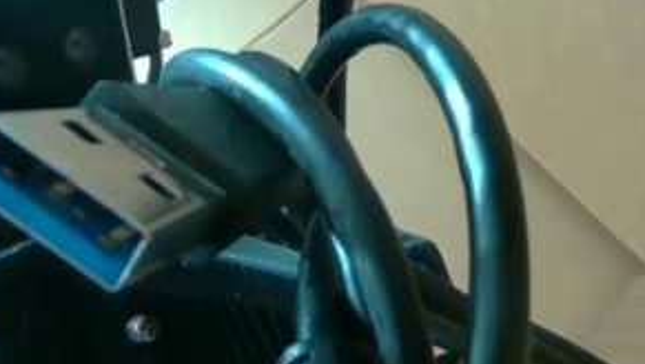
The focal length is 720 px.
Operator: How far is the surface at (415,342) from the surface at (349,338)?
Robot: Around 0.9 cm, point to point.
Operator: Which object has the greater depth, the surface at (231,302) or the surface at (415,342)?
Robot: I'd go with the surface at (231,302).
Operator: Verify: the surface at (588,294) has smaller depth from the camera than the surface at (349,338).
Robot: No
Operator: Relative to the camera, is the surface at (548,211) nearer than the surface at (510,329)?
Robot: No
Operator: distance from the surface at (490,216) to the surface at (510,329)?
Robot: That's roughly 1.3 cm.
